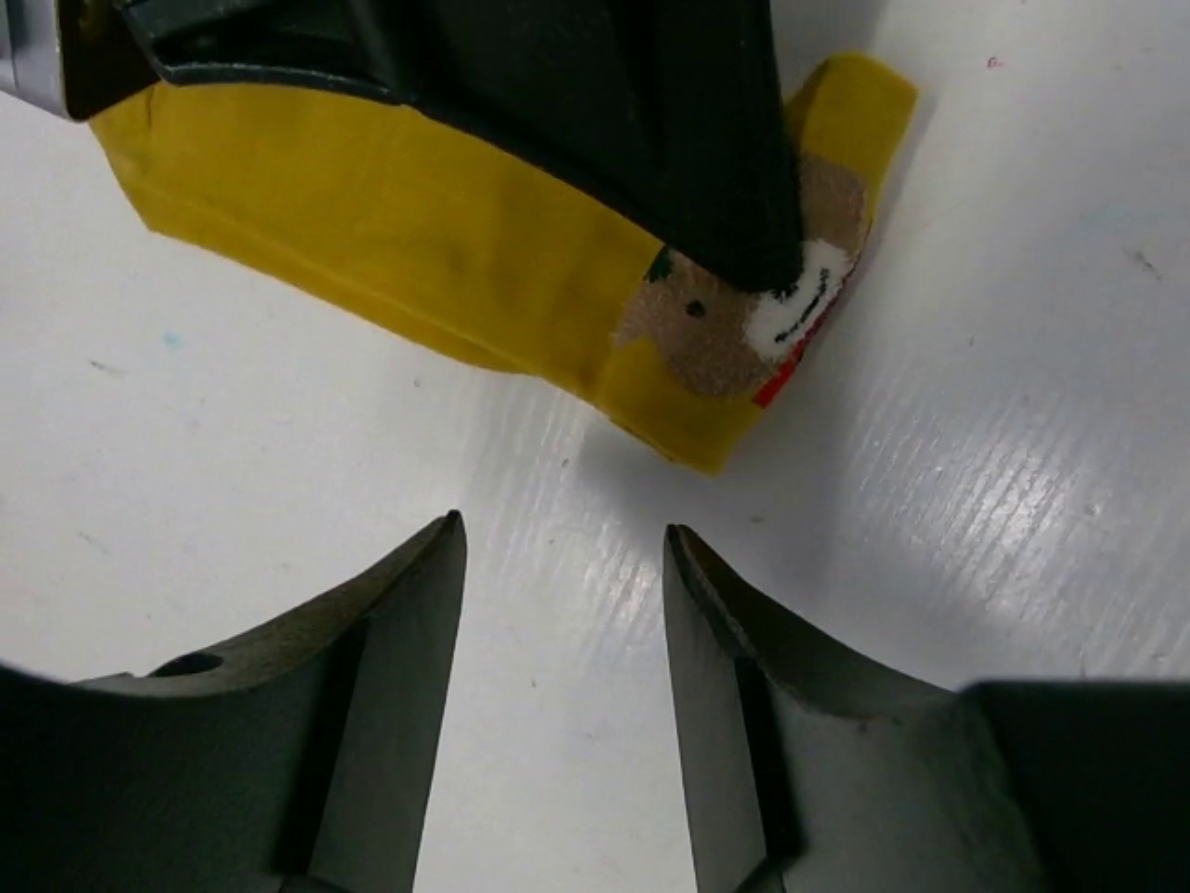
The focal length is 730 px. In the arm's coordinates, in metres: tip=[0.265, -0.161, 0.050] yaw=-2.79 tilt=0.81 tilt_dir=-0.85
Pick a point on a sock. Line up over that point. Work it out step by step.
Sock: pixel (365, 203)
Spot straight below the gripper: (627, 500)
Error right in the picture ≈ -0.066 m
Error up in the picture ≈ 0.074 m
Picture right, in the arm's axes = (cos(yaw), sin(yaw)) = (cos(-2.79), sin(-2.79)) = (-0.939, -0.344)
Picture up, in the arm's axes = (-sin(yaw), cos(yaw)) = (0.344, -0.939)
Move = error right * picture right + error up * picture up = -0.066 * (-0.939, -0.344) + 0.074 * (0.344, -0.939) = (0.087, -0.047) m
Target = tip + move = (0.265, -0.161) + (0.087, -0.047) = (0.352, -0.208) m
Distance to move = sqrt(0.087^2 + (-0.047)^2) = 0.099 m
Lined up already (within 0.02 m)? 0.099 >= 0.02, so no
